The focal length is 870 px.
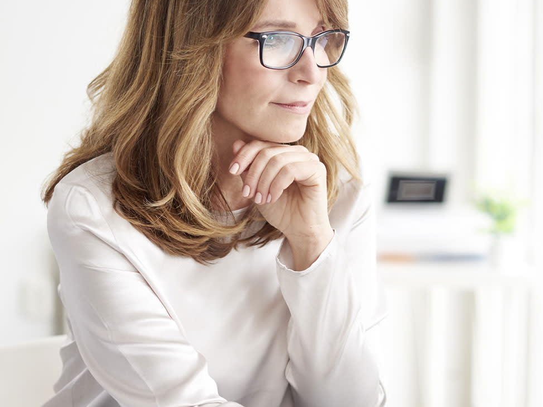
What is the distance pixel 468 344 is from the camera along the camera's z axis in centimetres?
337

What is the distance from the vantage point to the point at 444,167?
333cm

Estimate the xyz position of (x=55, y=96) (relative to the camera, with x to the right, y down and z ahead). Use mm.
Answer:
(-824, -408, 3320)

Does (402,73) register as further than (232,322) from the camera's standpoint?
Yes

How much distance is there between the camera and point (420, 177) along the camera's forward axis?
2813 mm

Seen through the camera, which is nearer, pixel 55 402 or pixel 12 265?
pixel 55 402

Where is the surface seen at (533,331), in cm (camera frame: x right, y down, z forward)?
(86, 42, 285)

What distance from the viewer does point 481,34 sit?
318cm

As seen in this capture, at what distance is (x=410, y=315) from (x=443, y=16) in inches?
45.5

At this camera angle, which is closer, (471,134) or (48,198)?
(48,198)

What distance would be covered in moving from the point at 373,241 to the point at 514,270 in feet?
4.32

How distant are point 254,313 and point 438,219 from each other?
1.53 metres

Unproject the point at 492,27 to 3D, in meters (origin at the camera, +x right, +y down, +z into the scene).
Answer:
(0.81, -0.64, 3.18)

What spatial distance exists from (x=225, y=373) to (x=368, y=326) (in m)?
0.24

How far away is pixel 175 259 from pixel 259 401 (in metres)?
0.25

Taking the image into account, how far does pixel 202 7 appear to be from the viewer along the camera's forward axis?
119 centimetres

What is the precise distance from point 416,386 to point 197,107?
2.48 metres

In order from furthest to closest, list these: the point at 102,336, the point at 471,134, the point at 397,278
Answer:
the point at 471,134 → the point at 397,278 → the point at 102,336

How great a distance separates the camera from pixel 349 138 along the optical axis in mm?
1447

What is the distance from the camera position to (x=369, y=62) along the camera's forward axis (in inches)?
131

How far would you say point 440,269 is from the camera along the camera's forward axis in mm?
2575

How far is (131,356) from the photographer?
41.5 inches

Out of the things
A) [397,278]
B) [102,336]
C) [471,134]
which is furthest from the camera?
[471,134]
